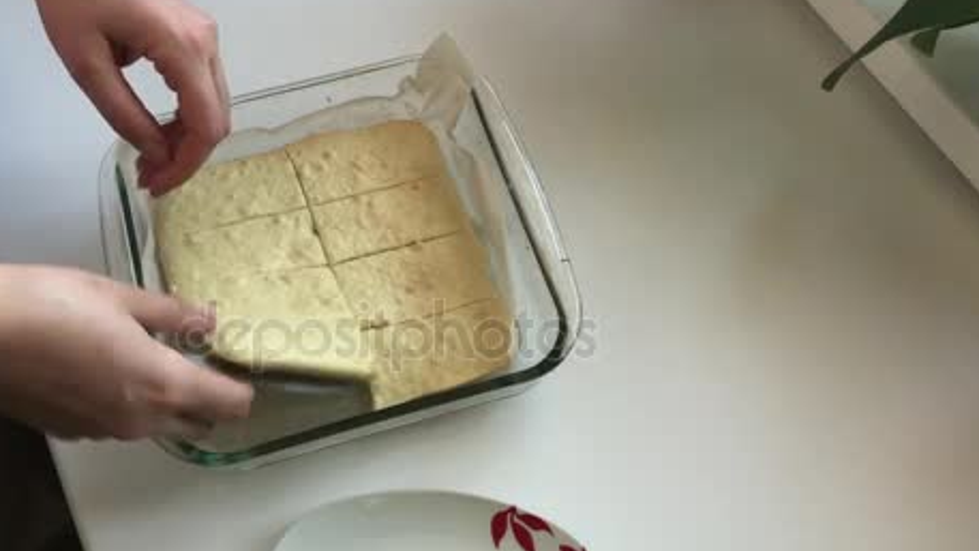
Measured in 3D, the distance from the cake piece @ (283, 322) to the glass baking dish @ (480, 191) is 13.2 centimeters.
Measured in 3D, the distance from pixel (932, 228) to pixel (388, 419) is 32.3 centimeters.
Measured in 3D, the distance from pixel (615, 438) to pixel (958, 425) is 17.1 centimeters.
The scene depth at the cake piece @ (283, 322) is 83.0 centimeters.
The distance from the camera to the glass baking dish is 89.5 centimeters.
Pixel (615, 438) sits 84.1 centimeters from the camera.
Relative to the camera, pixel (932, 228) sits at a depth of 92.8 centimeters.
Pixel (958, 425) appears at a camera distance of 85.6 centimeters.
